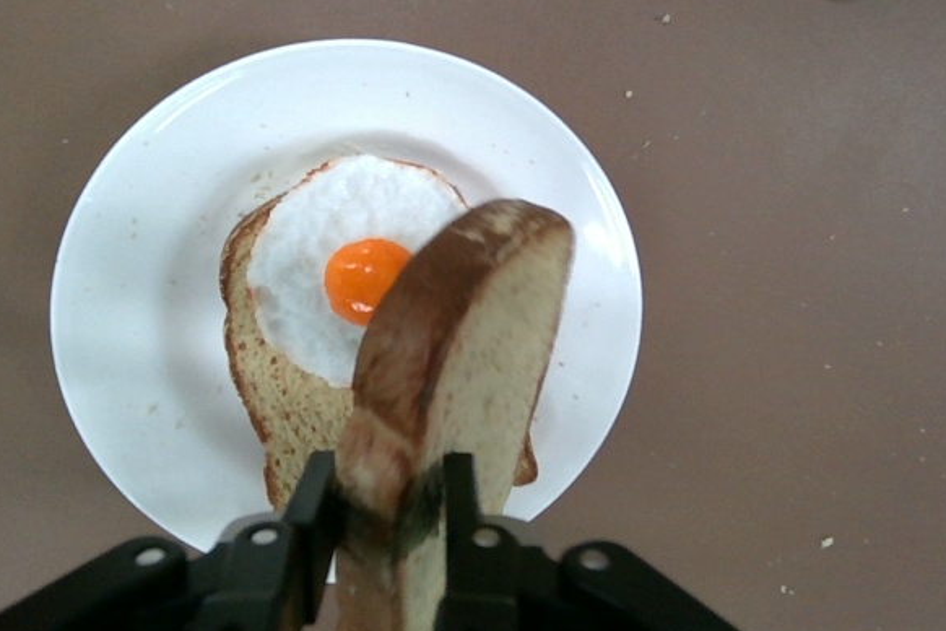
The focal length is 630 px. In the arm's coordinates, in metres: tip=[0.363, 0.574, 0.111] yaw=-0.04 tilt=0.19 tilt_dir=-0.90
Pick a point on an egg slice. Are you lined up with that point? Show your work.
Egg slice: at (337, 317)
Spot straight below the gripper: (395, 491)
Error right in the picture ≈ -0.015 m
Error up in the picture ≈ 0.018 m
Picture right, in the arm's axes = (cos(yaw), sin(yaw)) = (cos(-0.04), sin(-0.04)) = (0.999, -0.040)
Picture up, in the arm's axes = (-sin(yaw), cos(yaw)) = (0.040, 0.999)
Move = error right * picture right + error up * picture up = -0.015 * (0.999, -0.040) + 0.018 * (0.040, 0.999) = (-0.014, 0.019) m
New position = tip + move = (0.363, 0.574) + (-0.014, 0.019) = (0.349, 0.593) m
Length of the move = sqrt((-0.014)^2 + 0.019^2) = 0.024 m
Lined up (within 0.02 m)? 0.024 >= 0.02, so no
